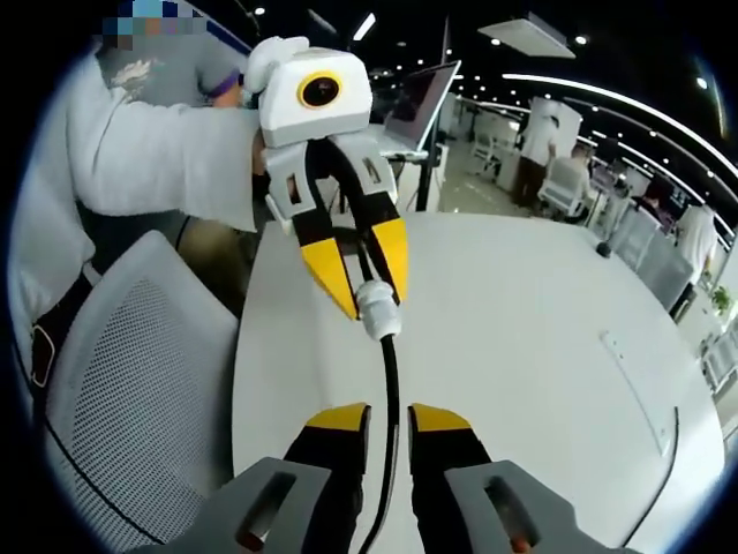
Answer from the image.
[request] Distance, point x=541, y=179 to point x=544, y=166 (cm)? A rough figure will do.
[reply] 19
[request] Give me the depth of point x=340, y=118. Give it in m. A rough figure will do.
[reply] 0.14
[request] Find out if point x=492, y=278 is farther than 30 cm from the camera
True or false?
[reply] true
